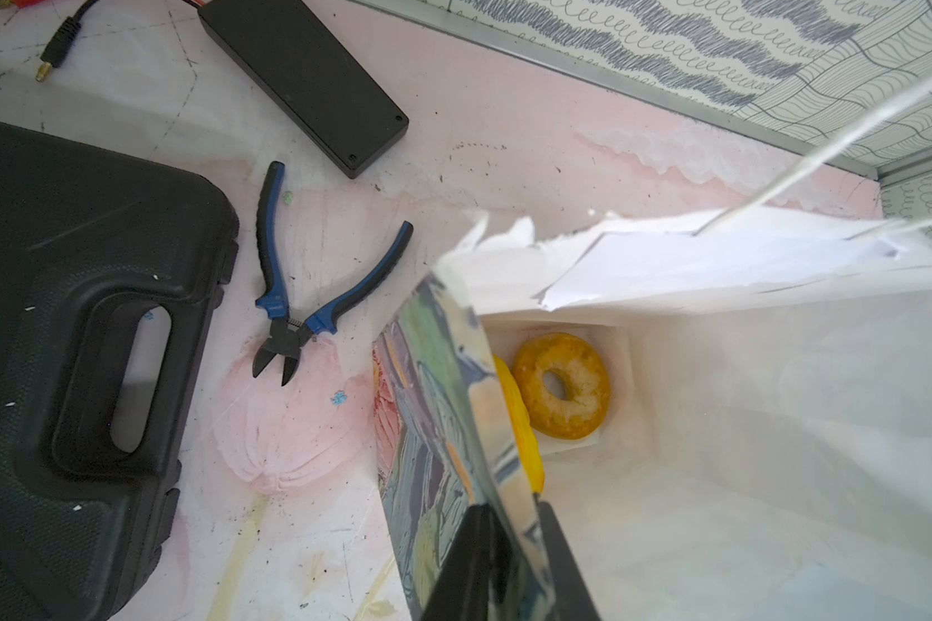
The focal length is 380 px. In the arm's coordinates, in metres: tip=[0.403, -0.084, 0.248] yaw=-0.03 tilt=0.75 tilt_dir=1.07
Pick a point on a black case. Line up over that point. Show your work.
Black case: pixel (67, 364)
Where the gripper would land: (399, 433)
Offset right in the image ≈ -0.174 m
Offset up in the image ≈ 0.045 m
Image right, in the arm's axes = (cos(yaw), sin(yaw)) = (cos(-0.03), sin(-0.03)) = (1.000, -0.030)
Image up, in the arm's axes = (-sin(yaw), cos(yaw)) = (0.030, 1.000)
Move = offset right × image right + offset up × image up = -0.174 × (1.000, -0.030) + 0.045 × (0.030, 1.000) = (-0.173, 0.050) m
New position = tip + move = (0.403, -0.084) + (-0.173, 0.050) = (0.230, -0.034) m
Length of the move = √((-0.173)² + 0.050²) = 0.180 m
Already lined up (within 0.02 m)? 0.180 ≥ 0.02, so no
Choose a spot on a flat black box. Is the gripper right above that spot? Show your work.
Flat black box: pixel (306, 73)
Where the gripper would land: (399, 433)
Offset right in the image ≈ -0.086 m
Offset up in the image ≈ 0.257 m
Image right, in the arm's axes = (cos(yaw), sin(yaw)) = (cos(-0.03), sin(-0.03)) = (1.000, -0.030)
Image up, in the arm's axes = (-sin(yaw), cos(yaw)) = (0.030, 1.000)
Move = offset right × image right + offset up × image up = -0.086 × (1.000, -0.030) + 0.257 × (0.030, 1.000) = (-0.078, 0.260) m
New position = tip + move = (0.403, -0.084) + (-0.078, 0.260) = (0.325, 0.176) m
Length of the move = √((-0.078)² + 0.260²) = 0.271 m
Lined up (within 0.02 m)? 0.271 ≥ 0.02, so no
